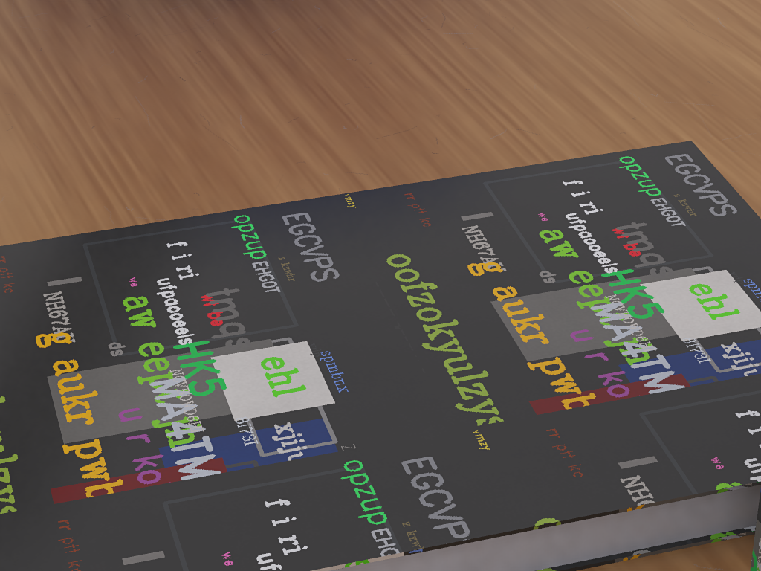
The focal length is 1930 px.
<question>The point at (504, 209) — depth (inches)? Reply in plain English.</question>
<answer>20.3 inches.</answer>
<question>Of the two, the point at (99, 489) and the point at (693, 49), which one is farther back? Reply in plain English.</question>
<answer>The point at (693, 49) is farther.</answer>
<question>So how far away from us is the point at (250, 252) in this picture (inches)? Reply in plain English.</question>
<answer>It's about 19.6 inches away.</answer>
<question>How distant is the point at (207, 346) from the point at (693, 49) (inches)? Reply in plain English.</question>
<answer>Best guess: 9.4 inches.</answer>
